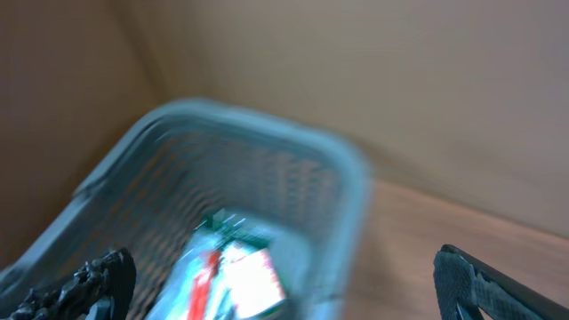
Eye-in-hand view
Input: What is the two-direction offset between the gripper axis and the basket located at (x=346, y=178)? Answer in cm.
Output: To line the gripper up with the basket located at (x=346, y=178) in its own frame, it should move 7.6 cm to the right and 10.5 cm down.
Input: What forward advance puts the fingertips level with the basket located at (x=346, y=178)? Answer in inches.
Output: For the fingertips to be even with the basket located at (x=346, y=178), the arm must advance 9.5 in.
